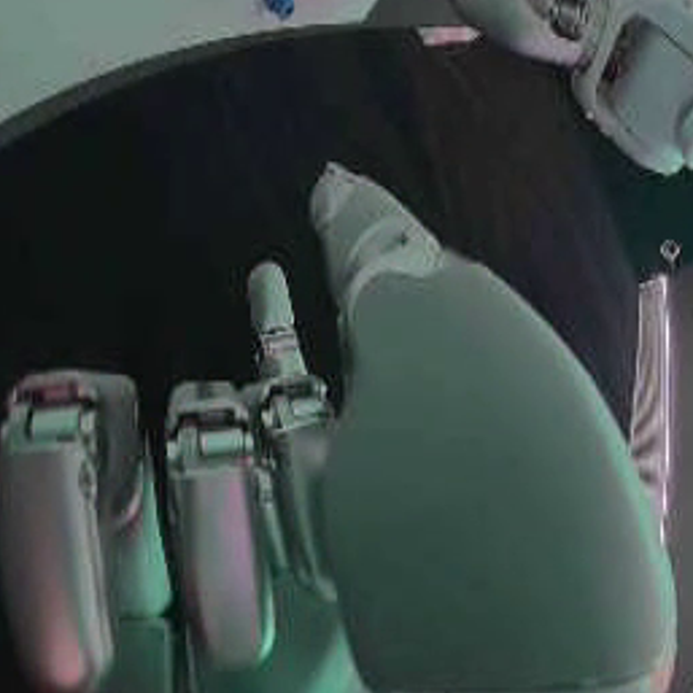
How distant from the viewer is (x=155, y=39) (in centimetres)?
19.4

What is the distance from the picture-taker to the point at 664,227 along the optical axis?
1.91 meters

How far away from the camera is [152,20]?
179mm

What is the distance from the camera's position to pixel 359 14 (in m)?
0.34

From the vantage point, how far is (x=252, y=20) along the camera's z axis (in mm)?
246
